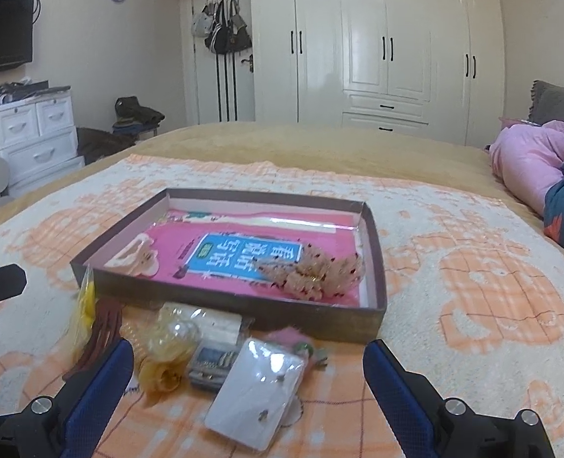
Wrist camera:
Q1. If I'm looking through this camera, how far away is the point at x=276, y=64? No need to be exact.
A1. Looks like 2.5m.

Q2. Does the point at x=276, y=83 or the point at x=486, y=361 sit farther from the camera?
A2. The point at x=276, y=83, it's more distant.

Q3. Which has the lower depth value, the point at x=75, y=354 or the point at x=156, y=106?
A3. Pretty sure it's the point at x=75, y=354.

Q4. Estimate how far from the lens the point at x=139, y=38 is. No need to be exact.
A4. The depth is 2.2m.

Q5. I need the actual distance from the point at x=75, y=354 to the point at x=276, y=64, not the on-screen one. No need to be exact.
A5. They're about 2.8m apart.

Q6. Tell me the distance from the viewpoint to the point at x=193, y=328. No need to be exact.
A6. It's about 0.2m away.

